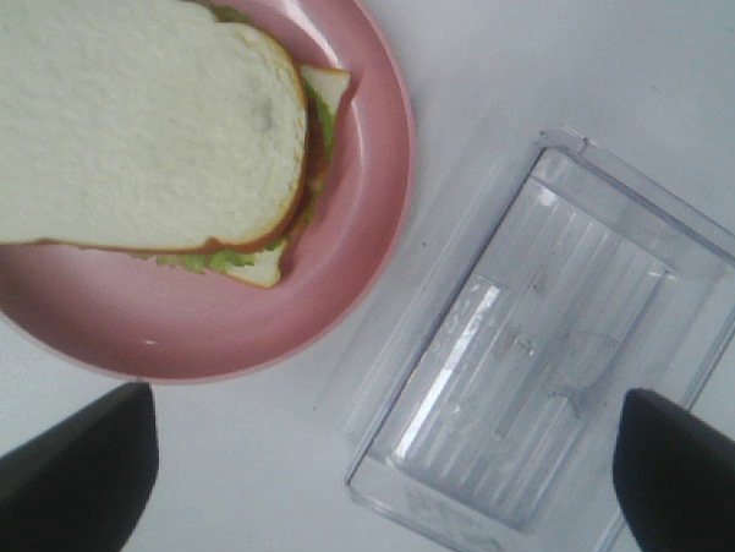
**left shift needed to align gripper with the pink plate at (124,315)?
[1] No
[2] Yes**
[2]

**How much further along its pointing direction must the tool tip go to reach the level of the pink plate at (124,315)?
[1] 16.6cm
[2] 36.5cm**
[1]

